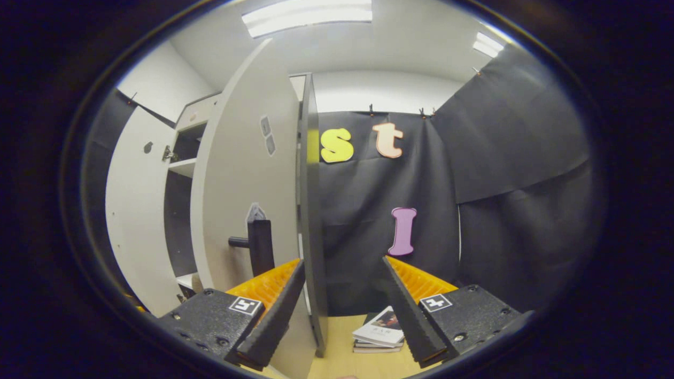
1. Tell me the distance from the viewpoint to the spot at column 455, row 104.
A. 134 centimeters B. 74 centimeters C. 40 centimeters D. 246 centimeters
B. 74 centimeters
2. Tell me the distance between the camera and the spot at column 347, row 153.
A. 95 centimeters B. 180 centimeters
A. 95 centimeters
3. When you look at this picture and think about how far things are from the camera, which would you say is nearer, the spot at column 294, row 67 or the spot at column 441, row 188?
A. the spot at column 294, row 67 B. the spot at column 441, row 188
B. the spot at column 441, row 188
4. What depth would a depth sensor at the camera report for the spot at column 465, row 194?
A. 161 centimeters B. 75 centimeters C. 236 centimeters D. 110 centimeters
B. 75 centimeters
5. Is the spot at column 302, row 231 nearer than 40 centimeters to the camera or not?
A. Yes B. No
A. Yes
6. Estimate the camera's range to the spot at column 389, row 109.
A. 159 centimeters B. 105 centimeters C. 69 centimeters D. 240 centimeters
B. 105 centimeters
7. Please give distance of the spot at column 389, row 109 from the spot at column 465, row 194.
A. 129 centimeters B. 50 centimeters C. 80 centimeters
C. 80 centimeters
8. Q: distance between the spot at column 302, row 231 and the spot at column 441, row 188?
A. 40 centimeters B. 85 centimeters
B. 85 centimeters
